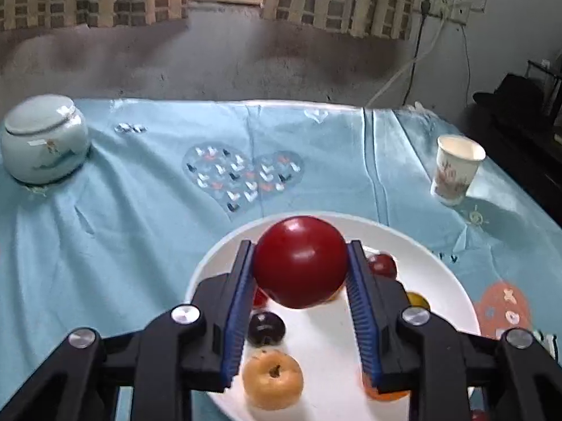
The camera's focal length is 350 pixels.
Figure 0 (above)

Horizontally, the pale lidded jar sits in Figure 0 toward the left.
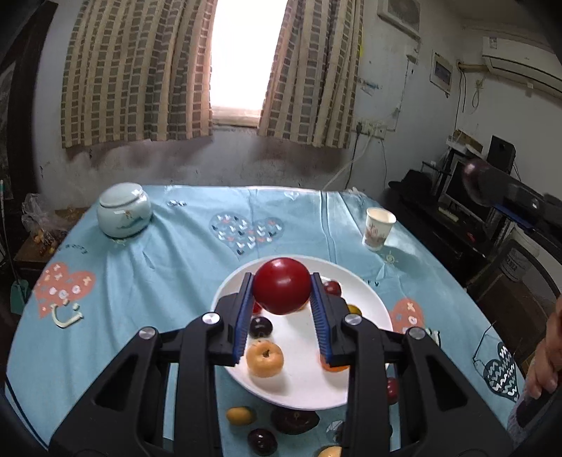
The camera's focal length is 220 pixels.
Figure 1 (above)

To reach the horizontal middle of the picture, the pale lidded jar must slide right.
